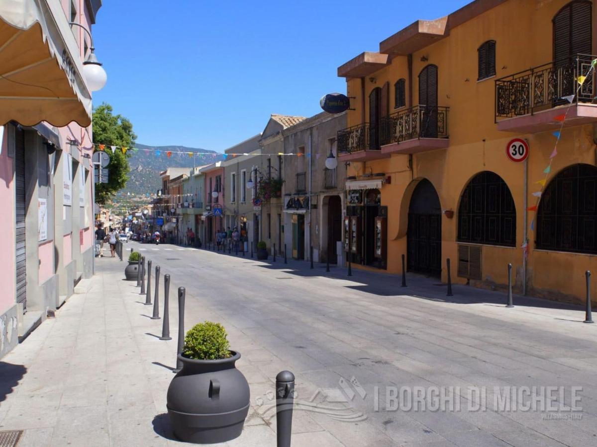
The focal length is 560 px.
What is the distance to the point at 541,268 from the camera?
45.8ft

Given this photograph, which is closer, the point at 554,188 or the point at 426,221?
the point at 554,188

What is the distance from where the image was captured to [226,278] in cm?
1989

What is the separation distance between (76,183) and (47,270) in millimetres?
5453

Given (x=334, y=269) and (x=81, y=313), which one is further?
(x=334, y=269)

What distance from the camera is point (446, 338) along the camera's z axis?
935cm

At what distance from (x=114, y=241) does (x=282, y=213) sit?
11.4 meters

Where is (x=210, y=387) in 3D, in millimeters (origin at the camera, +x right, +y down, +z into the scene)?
(-761, 1413, 4863)

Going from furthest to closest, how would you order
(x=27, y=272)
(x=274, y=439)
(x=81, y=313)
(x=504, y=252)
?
(x=504, y=252), (x=81, y=313), (x=27, y=272), (x=274, y=439)

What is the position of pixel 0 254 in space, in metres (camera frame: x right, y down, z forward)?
(-4.16, 0.43, 7.88)

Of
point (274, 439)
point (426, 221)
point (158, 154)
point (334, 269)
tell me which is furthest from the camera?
point (158, 154)

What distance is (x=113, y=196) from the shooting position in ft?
155

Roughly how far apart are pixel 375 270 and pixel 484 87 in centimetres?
912

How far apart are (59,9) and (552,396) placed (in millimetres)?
6301

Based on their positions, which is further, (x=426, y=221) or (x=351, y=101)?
(x=351, y=101)

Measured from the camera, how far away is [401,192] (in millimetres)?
20672

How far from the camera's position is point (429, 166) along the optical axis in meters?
18.9

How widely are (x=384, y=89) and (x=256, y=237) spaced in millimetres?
19232

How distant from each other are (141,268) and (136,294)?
169cm

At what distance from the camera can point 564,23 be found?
43.9 ft

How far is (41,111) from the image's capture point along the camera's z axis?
240 inches

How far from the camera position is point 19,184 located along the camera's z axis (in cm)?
958

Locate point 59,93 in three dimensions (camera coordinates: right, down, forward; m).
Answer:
(-2.35, -1.28, 5.56)
